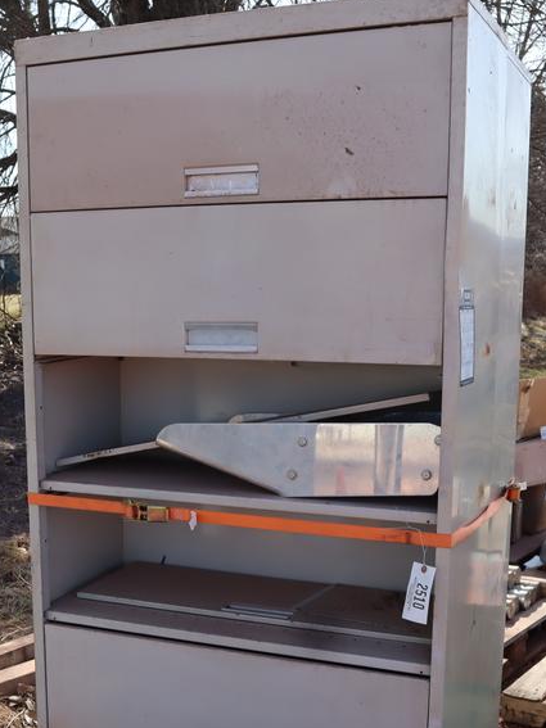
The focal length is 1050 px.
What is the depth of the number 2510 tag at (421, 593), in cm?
248.8
